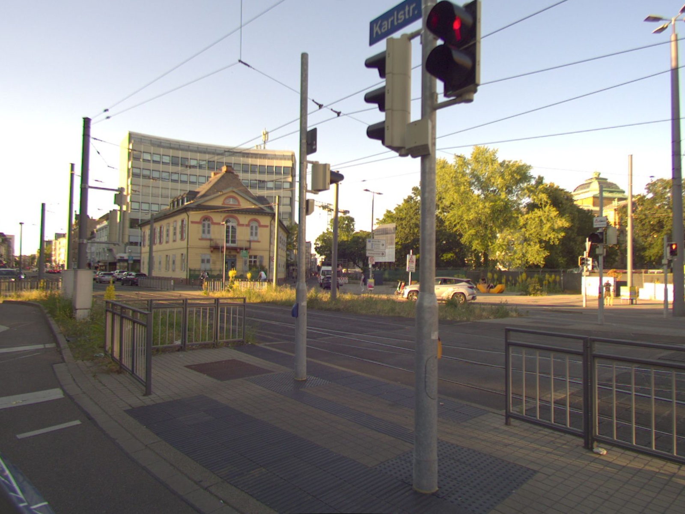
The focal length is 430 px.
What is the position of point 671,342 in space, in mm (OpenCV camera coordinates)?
(8160, 2073, 10590)

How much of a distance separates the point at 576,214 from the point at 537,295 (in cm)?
4094

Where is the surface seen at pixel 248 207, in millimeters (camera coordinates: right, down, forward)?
(-11600, -5963, 52706)

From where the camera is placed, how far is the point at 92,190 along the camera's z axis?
14351mm

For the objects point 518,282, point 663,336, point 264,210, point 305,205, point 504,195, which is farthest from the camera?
point 504,195

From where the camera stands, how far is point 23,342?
9146 millimetres

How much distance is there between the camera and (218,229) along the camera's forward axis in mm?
51421

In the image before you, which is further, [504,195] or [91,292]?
[504,195]

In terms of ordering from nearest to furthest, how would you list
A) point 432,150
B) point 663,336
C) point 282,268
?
point 432,150
point 663,336
point 282,268

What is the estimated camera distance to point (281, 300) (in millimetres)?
23477

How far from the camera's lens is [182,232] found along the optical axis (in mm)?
52986

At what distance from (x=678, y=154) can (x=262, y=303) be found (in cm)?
2139

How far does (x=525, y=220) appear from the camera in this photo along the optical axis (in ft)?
197

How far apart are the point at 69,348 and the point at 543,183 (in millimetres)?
75509

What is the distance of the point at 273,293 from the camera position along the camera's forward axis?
26816 millimetres

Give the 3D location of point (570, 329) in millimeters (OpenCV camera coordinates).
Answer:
(6850, 2116, 12823)

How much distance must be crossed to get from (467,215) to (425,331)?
54.2 m

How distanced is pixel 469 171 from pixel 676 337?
2345 inches

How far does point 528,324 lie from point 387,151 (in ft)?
42.5

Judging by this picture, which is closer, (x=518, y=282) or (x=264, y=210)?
(x=518, y=282)

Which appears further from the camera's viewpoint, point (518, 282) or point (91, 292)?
point (518, 282)

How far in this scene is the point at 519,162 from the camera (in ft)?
203

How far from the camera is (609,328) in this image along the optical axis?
522 inches
